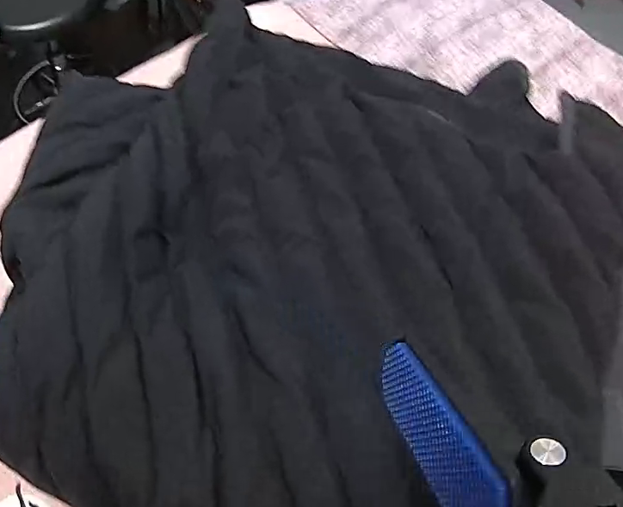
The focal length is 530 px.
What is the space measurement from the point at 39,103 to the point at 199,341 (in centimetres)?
115.4

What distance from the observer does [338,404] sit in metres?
0.188

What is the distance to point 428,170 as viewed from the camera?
9.52 inches

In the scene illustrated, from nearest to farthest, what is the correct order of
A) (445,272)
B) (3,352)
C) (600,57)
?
(3,352), (445,272), (600,57)

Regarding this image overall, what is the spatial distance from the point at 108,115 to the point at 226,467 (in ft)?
0.586

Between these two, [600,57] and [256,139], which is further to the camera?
[600,57]

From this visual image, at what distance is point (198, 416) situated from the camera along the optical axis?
175 millimetres

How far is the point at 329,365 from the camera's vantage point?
7.64 inches

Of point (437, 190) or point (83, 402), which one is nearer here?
point (83, 402)

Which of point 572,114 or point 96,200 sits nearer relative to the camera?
point 96,200

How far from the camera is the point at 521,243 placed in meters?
0.221

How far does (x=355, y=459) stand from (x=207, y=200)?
4.76 inches

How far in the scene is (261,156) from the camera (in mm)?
230

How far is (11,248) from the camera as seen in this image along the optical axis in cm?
19.4

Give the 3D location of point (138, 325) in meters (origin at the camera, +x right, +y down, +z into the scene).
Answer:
(-0.061, 0.027, 0.182)

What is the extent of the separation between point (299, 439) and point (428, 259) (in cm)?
9.0

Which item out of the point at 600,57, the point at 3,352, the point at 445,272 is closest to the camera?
the point at 3,352

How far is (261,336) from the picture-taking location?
0.195 m

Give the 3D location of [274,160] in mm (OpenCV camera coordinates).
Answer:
(-16, -41, 230)

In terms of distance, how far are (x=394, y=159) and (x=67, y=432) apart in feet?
0.592

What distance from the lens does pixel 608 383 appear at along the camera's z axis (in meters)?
0.196

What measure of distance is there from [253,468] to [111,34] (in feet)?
4.327

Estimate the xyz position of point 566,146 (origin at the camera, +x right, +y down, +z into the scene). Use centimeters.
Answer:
(13.2, -4.8, 24.2)
